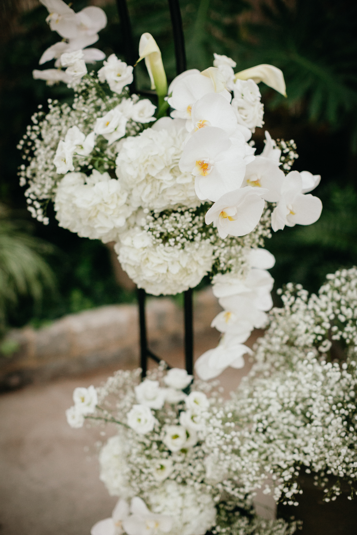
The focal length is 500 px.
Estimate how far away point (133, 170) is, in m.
0.754
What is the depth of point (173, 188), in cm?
76.0
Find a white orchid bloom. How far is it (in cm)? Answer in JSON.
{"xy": [215, 162], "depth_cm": 67.8}
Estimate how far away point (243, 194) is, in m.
0.659
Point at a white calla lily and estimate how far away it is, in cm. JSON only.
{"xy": [153, 63], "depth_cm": 80.3}
